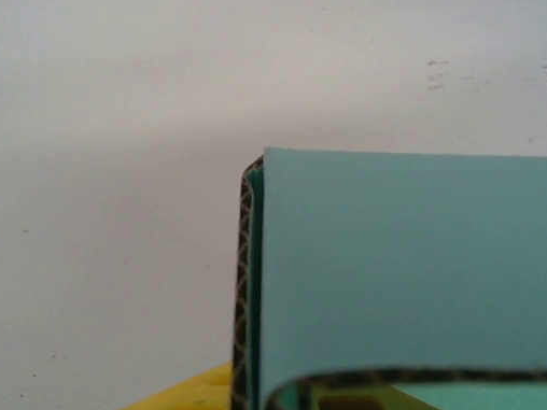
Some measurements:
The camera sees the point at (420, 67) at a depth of 35.8 cm.
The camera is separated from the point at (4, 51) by 26.6 cm.
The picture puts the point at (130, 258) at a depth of 21.4 cm.
